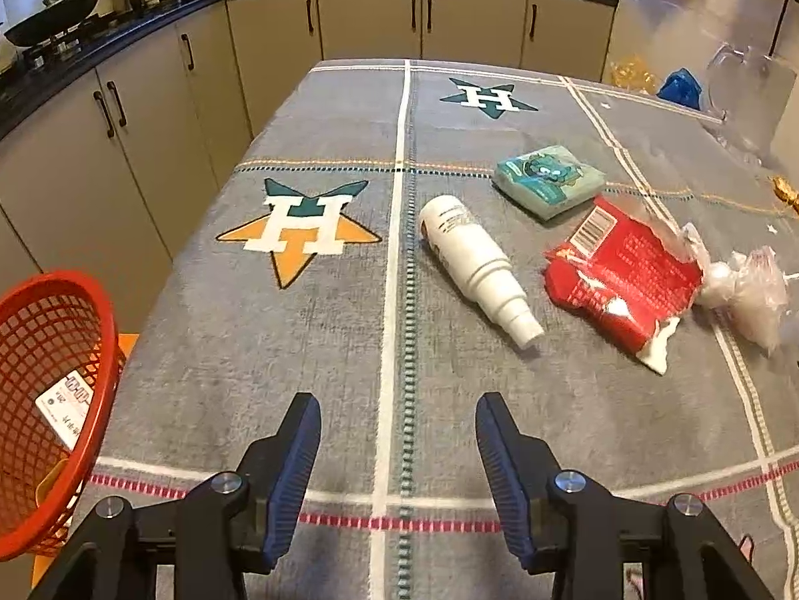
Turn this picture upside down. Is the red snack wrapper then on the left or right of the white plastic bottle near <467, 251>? left
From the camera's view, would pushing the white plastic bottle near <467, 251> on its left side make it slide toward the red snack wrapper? yes
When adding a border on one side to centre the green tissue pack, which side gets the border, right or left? right
